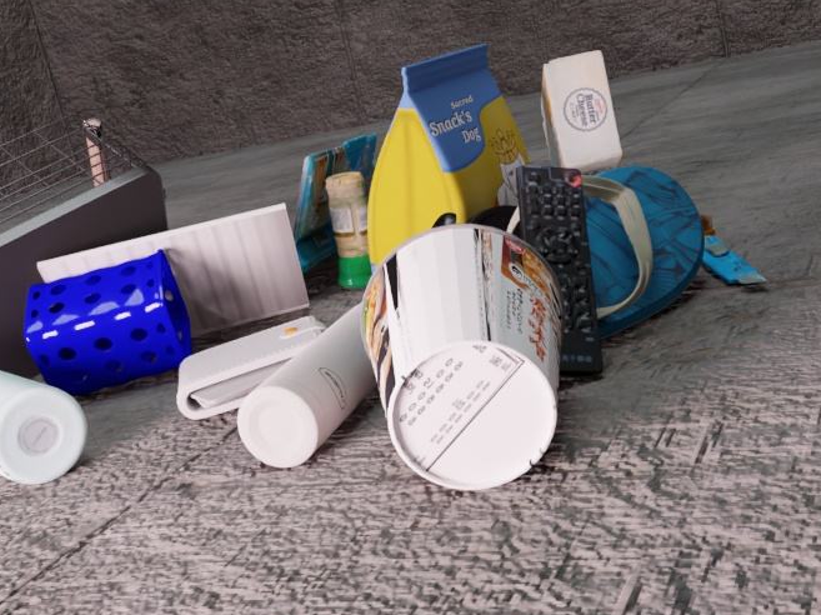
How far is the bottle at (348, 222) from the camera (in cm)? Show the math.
Opposite edges: (344, 171), (356, 288)
Actual size ≈ 11.6 cm
Apparent size = √((356 − 344)² + (288 − 171)²) = 118 px
Focal length ≈ 1150 px
Depth = focal length × actual size ÷ apparent size = 1150 × 11.6 ÷ 118 = 113.1 cm
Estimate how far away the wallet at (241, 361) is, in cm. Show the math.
Opposite edges: (177, 380), (325, 328)
Actual size ≈ 11.5 cm
Apparent size = √((325 − 177)² + (380 − 328)²) = 157 px
Depth = focal length × actual size ÷ apparent size = 1150 × 11.5 ÷ 157 = 84.2 cm
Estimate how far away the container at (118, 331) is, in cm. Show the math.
Opposite edges: (26, 347), (185, 304)
Actual size ≈ 13.8 cm
Apparent size = √((185 − 26)² + (347 − 304)²) = 165 px
Depth = focal length × actual size ÷ apparent size = 1150 × 13.8 ÷ 165 = 96.2 cm
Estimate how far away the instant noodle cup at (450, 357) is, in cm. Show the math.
Opposite edges: (461, 223), (461, 490)
Actual size ≈ 14.7 cm
Apparent size = 490 − 223 = 267 px
Depth = focal length × actual size ÷ apparent size = 1150 × 14.7 ÷ 267 = 63.3 cm
